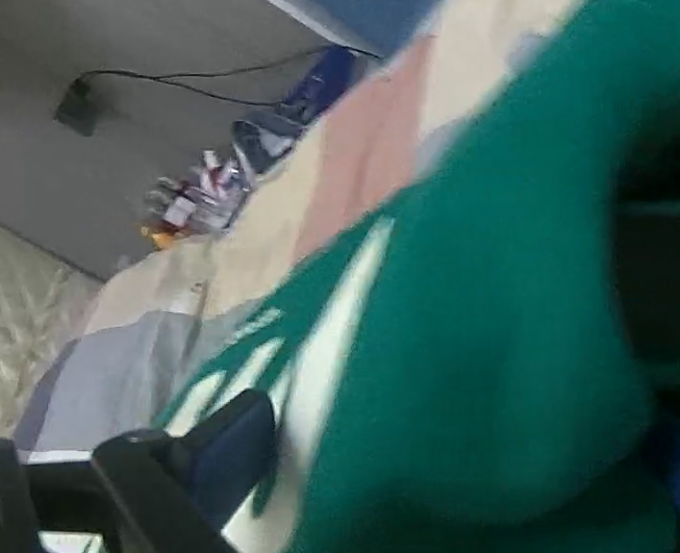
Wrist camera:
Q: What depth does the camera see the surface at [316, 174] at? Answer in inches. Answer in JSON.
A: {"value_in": 26.9}
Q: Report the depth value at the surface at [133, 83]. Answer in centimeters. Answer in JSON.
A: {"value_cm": 148.7}
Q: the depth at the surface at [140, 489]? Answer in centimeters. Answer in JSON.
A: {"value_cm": 8.0}
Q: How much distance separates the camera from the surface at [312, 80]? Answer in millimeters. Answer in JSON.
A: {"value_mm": 1354}
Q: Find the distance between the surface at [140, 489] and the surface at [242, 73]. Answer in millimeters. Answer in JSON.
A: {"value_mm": 1448}
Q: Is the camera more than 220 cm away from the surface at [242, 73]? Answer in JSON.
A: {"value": false}
